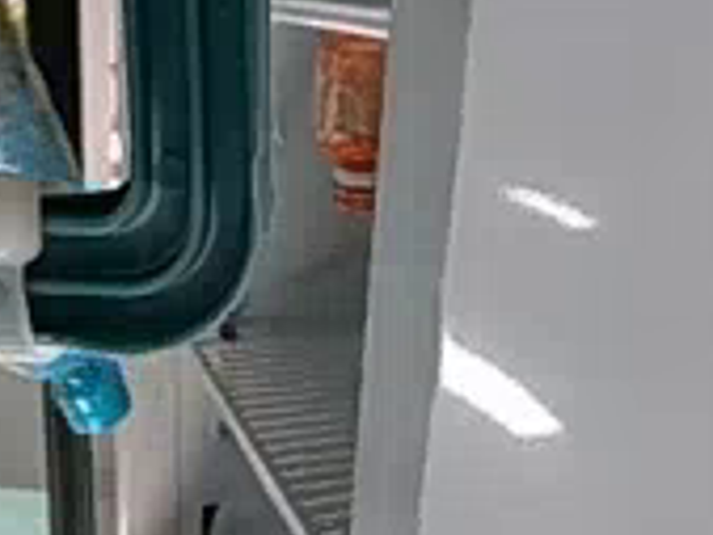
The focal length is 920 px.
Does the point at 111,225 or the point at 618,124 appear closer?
the point at 111,225

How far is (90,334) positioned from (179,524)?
0.768m

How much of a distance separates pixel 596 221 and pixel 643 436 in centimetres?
7.1

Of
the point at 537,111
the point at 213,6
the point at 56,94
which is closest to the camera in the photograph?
the point at 213,6

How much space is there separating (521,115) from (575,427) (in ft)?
0.305

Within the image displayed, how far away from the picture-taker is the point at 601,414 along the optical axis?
0.268 m

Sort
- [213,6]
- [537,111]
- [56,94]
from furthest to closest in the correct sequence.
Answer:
1. [56,94]
2. [537,111]
3. [213,6]

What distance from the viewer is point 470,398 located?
249mm

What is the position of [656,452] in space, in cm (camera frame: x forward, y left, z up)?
(28.0, -8.7, -5.5)

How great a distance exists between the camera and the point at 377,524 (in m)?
0.275

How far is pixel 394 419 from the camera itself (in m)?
0.262

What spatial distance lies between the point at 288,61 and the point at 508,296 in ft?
1.770

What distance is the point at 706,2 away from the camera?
24.0 centimetres

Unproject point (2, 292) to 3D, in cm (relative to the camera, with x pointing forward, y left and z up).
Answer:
(8.2, 3.3, -0.2)

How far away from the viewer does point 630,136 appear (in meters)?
0.243

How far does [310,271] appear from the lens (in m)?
0.799

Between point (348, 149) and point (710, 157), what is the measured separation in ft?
1.107

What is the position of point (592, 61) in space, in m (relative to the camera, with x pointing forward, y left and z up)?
(0.233, -0.057, 0.051)

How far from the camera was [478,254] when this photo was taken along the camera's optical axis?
0.237 meters

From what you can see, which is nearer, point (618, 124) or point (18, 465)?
point (618, 124)

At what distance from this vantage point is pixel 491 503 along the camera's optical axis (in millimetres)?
263

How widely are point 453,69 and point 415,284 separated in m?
0.057

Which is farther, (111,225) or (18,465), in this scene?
(18,465)
